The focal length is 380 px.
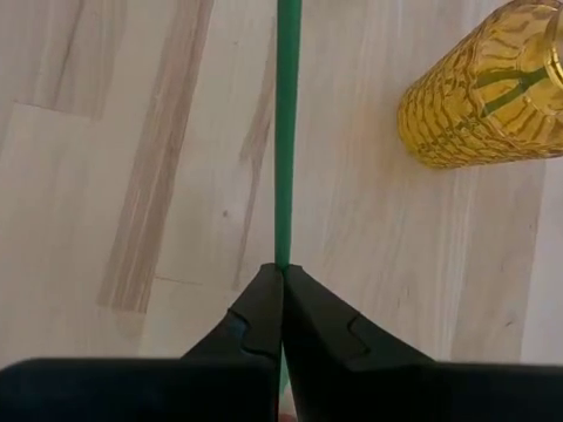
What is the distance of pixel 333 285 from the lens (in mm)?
230

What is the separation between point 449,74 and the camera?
0.185 meters

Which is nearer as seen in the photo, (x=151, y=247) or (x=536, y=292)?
(x=151, y=247)

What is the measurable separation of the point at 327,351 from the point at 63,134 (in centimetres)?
19.6

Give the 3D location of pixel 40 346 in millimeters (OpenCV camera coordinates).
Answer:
(-129, 73, 191)

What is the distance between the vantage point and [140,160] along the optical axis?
208mm

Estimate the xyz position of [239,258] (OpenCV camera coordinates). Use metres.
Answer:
(-0.025, 0.027, 0.218)

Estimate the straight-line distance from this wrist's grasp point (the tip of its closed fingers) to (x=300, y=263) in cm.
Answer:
11.7

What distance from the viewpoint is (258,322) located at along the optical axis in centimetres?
6.9

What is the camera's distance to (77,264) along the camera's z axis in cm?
19.7

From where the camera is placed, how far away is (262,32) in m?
0.228

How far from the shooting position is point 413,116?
0.222 m

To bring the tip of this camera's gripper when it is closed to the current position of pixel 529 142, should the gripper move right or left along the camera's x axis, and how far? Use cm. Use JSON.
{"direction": "right", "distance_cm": 10.6}

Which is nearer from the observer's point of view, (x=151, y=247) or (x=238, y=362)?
(x=238, y=362)

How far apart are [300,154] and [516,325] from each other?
0.586ft

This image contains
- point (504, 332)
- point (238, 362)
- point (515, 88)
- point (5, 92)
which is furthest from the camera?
point (504, 332)

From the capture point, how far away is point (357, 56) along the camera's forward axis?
24.1cm

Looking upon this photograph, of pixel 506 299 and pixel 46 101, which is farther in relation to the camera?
pixel 506 299

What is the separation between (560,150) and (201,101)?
0.176 m

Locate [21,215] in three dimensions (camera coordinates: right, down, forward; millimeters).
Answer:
(-140, 2, 192)

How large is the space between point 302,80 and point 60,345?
0.204 m

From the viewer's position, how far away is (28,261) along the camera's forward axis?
0.628 ft

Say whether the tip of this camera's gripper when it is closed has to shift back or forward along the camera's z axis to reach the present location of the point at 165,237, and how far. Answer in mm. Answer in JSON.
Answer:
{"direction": "forward", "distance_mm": 99}

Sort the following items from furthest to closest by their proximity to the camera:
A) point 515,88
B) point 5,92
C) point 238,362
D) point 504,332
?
point 504,332 > point 5,92 > point 515,88 > point 238,362

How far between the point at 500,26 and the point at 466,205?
0.117 m

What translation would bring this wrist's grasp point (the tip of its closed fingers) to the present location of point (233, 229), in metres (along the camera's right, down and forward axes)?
(-0.029, -0.009, 0.108)

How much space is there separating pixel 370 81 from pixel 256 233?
0.119 metres
